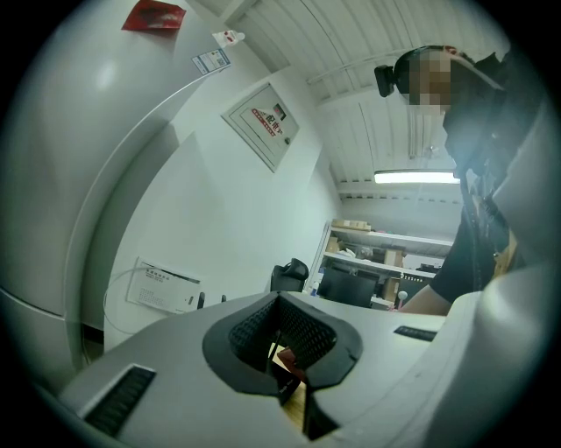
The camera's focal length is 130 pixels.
Depth estimate for point (308, 333), please. In millimeters, please. Reply in plain English. Answer: I'd estimate 66 mm.
how far away is point (360, 116) from the camera in this shot
In millimeters, please. Reply in plain English. Answer: The camera is 1220 mm from point (360, 116).
In this picture, how far from the camera is point (297, 283) in millimeters? Reply in plain English. Answer: It's about 1225 mm away.
How far does the camera sit from point (207, 162) in millimeters? Reply in plain English. Answer: Looks like 559 mm.
Estimate, in the real 3D scene, the distance from point (382, 248) to point (308, 333). In millimeters, please. Reply in plain English. Answer: approx 2507 mm
distance from camera to point (382, 248) in millimeters? Reply in plain English. Answer: It's 1867 mm away.
Please give distance of point (207, 162) from point (360, 116). In millimeters, please. Reply in plain English. Answer: About 1826 mm apart.
Between point (297, 283) and point (373, 287), how far is it in millimeters? Reply in plain English. Answer: ~851 mm
